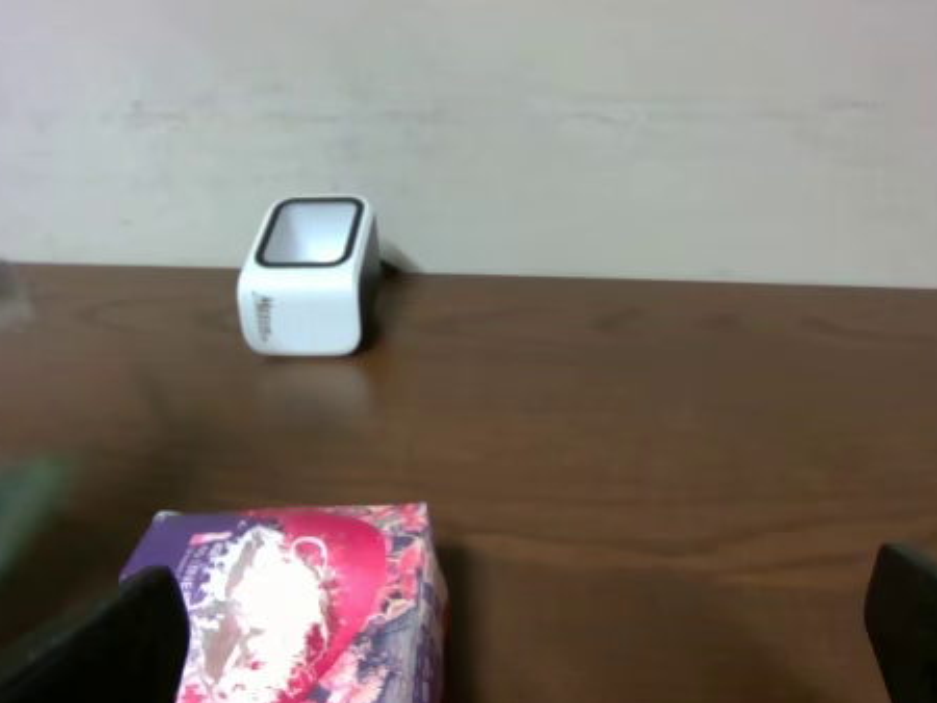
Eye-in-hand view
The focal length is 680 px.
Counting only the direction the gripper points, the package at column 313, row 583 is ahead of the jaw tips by 5 in.
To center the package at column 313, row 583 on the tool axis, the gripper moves 3 in left and 4 in down.
